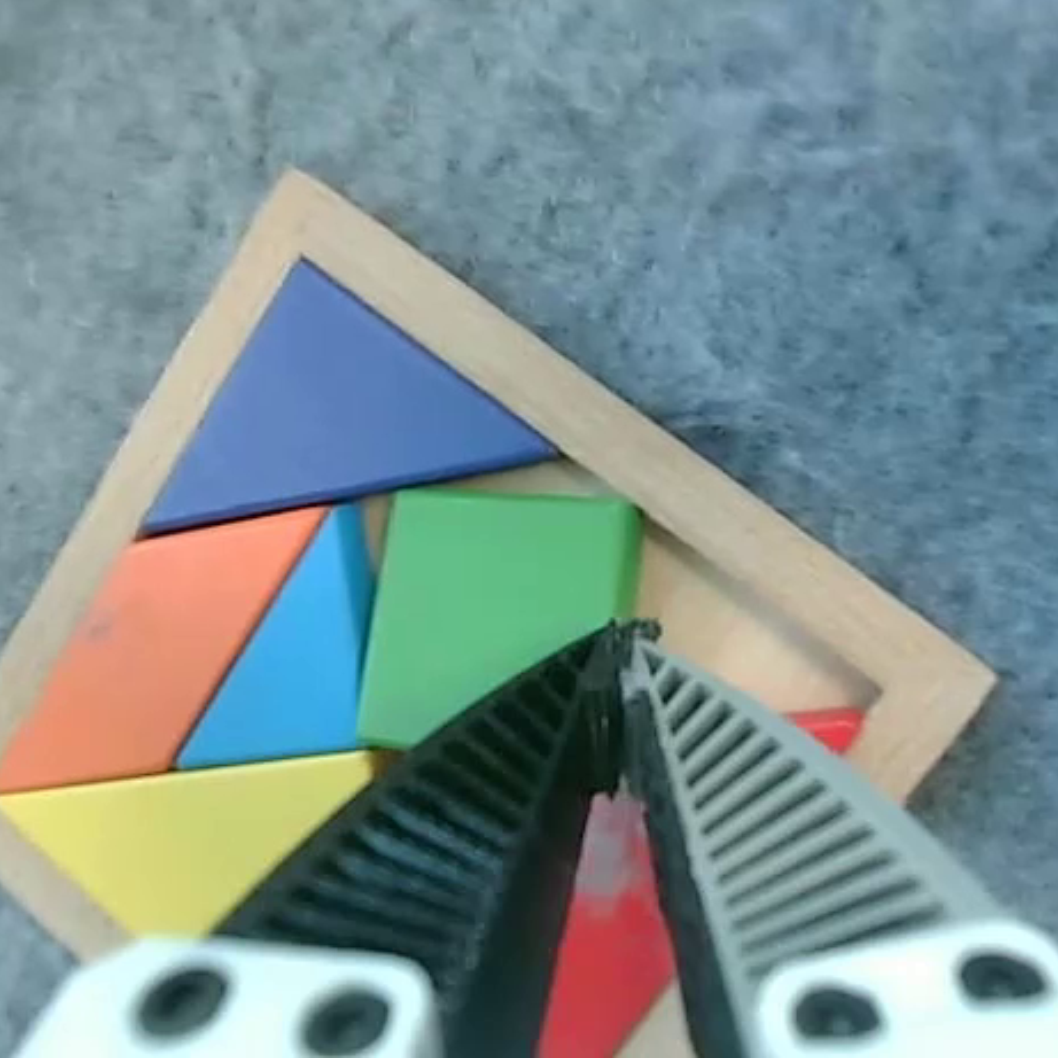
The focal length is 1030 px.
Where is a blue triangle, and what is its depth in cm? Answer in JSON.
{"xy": [285, 701], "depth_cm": 15.0}
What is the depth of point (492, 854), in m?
0.092
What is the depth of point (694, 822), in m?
0.094
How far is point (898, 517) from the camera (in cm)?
13.5
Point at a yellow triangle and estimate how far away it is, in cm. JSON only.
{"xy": [168, 850], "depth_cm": 15.6}
